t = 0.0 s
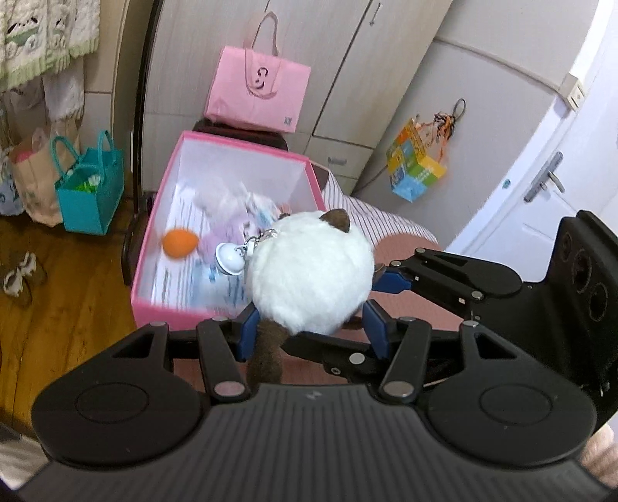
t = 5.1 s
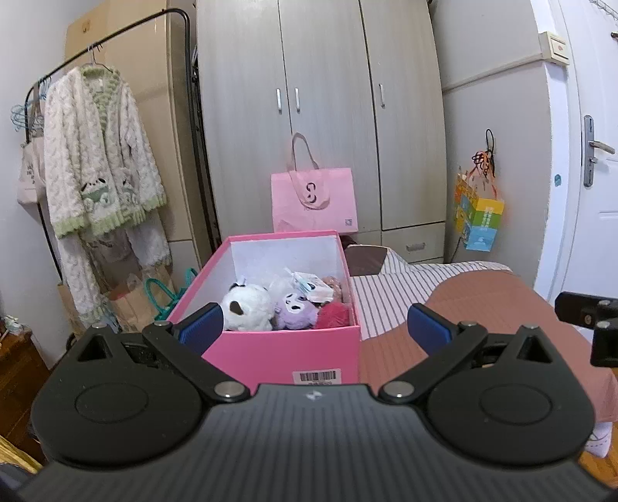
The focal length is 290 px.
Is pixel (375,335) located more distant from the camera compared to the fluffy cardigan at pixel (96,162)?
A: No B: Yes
A

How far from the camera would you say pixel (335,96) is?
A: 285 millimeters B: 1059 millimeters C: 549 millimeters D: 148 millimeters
B

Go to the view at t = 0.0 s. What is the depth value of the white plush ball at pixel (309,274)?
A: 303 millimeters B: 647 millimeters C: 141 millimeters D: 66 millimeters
C

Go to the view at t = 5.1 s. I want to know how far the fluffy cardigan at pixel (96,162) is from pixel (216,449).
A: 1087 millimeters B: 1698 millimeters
A

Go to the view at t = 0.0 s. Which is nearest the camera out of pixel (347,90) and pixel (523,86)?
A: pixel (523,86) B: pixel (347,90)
A

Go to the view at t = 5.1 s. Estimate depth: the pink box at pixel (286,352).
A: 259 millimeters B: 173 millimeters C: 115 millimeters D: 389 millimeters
A

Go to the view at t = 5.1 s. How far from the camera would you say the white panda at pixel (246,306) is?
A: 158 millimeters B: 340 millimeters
B

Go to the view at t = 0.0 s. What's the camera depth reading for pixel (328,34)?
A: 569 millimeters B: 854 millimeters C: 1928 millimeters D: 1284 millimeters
B

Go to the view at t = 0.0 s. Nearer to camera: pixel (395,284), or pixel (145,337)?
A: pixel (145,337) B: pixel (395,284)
A

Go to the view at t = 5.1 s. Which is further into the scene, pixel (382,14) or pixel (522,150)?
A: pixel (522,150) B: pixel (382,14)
B

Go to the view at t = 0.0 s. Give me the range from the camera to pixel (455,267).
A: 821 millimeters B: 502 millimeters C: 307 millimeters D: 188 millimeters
D

